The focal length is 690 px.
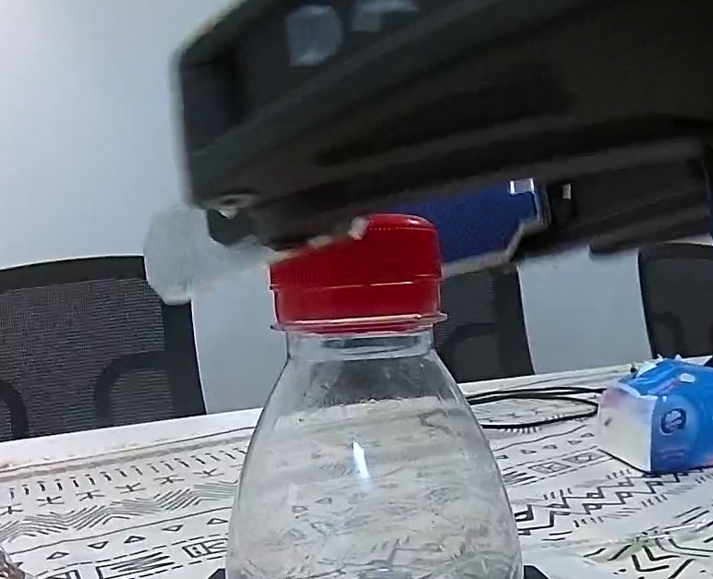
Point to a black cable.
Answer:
[534, 407]

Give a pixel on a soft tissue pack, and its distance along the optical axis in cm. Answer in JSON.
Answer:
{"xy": [686, 416], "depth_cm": 51.3}

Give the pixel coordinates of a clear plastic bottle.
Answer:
(372, 518)

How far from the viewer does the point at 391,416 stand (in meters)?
0.119

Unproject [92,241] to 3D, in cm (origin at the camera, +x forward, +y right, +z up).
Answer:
(150.4, -60.0, 12.8)

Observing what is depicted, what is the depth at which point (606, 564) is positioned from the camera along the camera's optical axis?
35.0 centimetres

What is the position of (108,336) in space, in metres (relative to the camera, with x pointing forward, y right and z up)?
(1.018, -0.382, -0.062)

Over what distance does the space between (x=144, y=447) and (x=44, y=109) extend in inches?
43.12

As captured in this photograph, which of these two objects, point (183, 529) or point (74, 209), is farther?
point (74, 209)

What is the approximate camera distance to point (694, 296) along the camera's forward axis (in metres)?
1.443

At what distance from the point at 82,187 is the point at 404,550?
1548 millimetres

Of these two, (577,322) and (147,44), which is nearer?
(147,44)

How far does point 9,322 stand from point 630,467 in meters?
0.876

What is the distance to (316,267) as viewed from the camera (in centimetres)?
11.9

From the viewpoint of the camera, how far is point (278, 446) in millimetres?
120

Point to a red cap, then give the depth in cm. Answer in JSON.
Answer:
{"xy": [356, 278], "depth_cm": 11.8}

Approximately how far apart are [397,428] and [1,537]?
43.9 cm

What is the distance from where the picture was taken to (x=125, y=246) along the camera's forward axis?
5.016ft

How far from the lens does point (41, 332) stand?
3.208 ft

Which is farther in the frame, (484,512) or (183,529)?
(183,529)

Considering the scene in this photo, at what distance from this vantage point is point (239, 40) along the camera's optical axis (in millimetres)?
72
